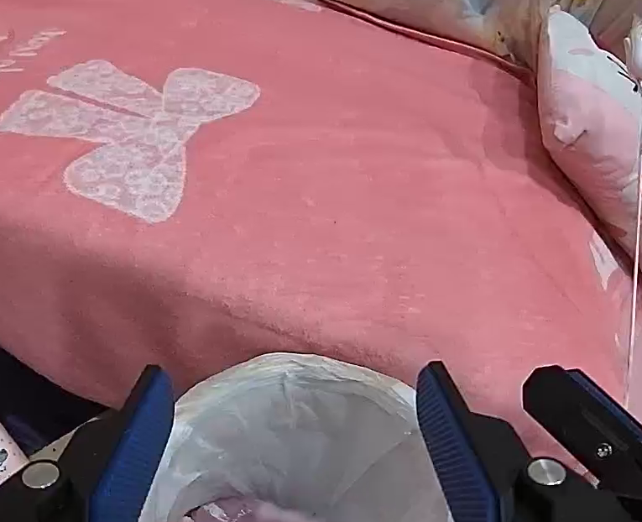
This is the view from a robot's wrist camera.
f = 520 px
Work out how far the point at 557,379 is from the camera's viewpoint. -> The point at 557,379 has a depth from the camera of 15.1 cm.
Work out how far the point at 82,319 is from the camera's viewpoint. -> The point at 82,319 has a depth from the camera of 41.2 cm.
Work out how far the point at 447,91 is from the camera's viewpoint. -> The point at 447,91 has a depth from the camera of 71.4 cm.
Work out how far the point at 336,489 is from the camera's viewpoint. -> The point at 336,489 has a depth from the camera of 46.2 cm.
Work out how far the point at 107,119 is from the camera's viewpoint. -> The point at 107,119 has a depth from the camera of 45.9 cm.
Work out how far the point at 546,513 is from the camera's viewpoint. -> The point at 546,513 has a depth from the camera of 7.1 cm.
